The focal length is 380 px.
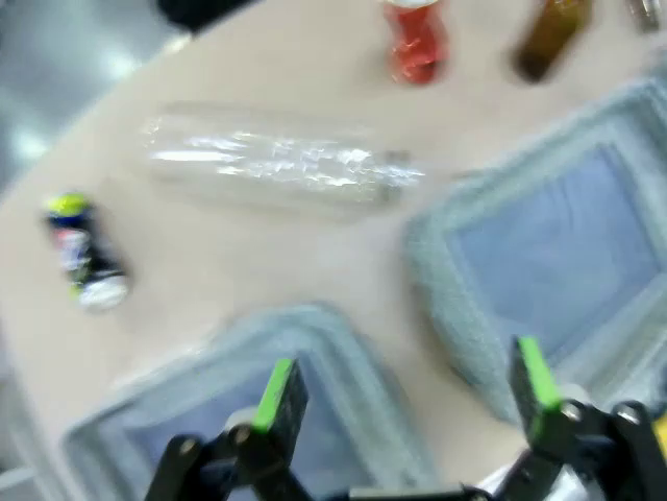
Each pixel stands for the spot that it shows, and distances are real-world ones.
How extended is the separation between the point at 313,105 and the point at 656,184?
0.376m

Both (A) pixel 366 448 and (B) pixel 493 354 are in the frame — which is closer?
(B) pixel 493 354

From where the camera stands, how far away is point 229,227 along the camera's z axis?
35.2 centimetres

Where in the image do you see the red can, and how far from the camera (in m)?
[416,43], 0.291 m

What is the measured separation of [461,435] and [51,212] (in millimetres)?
475

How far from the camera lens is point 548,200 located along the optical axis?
0.321 metres

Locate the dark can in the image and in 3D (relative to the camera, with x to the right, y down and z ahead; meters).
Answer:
[84, 252], at (-0.244, -0.004, 0.317)

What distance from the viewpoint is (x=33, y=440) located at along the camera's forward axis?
0.331 metres

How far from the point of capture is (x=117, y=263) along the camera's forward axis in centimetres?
34.2

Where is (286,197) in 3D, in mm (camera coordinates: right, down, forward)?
(-45, -55, 352)

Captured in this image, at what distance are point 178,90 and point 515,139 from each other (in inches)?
14.62

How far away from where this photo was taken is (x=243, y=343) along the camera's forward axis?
31.3 centimetres

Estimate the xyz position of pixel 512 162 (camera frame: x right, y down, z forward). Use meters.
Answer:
(0.132, -0.069, 0.253)

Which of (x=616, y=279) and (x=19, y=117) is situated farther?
(x=19, y=117)

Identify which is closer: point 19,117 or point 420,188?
point 420,188

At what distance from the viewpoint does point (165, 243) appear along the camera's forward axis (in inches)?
13.97

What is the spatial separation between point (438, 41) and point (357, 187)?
0.158 m

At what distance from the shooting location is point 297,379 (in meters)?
0.131

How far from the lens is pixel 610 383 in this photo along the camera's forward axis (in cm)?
24.4
